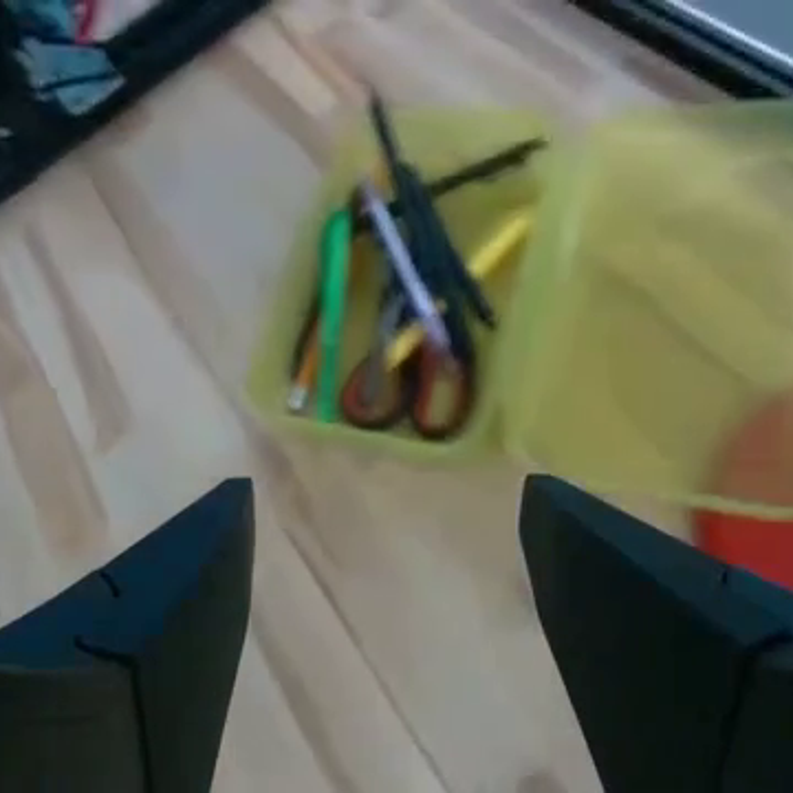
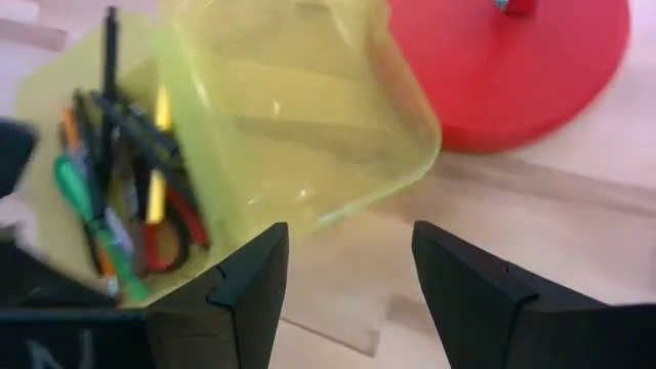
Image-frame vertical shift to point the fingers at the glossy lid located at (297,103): up
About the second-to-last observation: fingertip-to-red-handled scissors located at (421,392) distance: 287 millimetres
